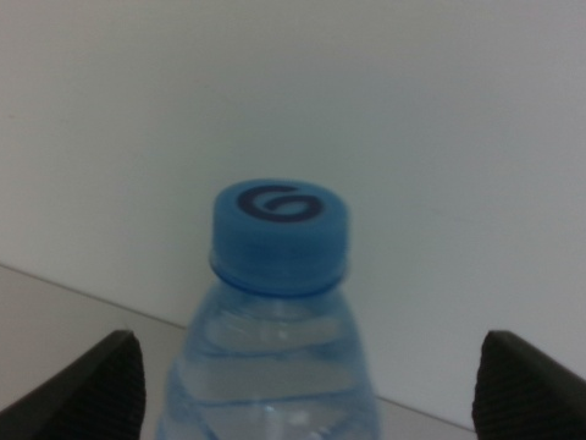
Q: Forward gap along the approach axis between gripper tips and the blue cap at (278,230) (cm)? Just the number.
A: 15.5
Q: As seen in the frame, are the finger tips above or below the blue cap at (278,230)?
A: below
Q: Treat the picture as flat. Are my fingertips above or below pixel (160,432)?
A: above
